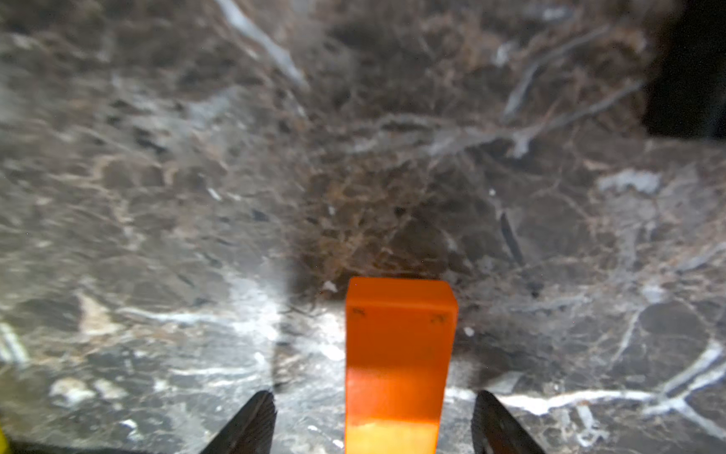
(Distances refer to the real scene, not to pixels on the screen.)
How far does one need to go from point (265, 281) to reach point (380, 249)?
3.6 cm

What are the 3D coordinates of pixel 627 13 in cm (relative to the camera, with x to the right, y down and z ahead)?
(5.8, -4.3, 6.2)

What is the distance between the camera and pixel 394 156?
7.3 centimetres

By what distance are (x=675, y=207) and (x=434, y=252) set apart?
0.065 metres

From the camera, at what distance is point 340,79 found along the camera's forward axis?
69mm

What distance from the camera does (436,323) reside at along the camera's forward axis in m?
0.071

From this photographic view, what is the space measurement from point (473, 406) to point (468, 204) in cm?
7.0

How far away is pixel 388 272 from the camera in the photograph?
83mm

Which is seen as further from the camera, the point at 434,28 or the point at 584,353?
the point at 584,353

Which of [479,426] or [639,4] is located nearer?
[639,4]

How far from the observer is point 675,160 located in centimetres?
7.0

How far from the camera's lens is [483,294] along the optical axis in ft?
0.276

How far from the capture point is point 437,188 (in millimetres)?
75

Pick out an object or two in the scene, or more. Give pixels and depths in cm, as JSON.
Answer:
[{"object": "orange block", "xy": [398, 366], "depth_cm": 7.6}]

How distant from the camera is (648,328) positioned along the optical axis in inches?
3.34

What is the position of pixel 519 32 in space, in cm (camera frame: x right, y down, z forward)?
(3.5, -4.1, 6.4)

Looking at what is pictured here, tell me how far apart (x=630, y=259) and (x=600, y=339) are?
26 millimetres
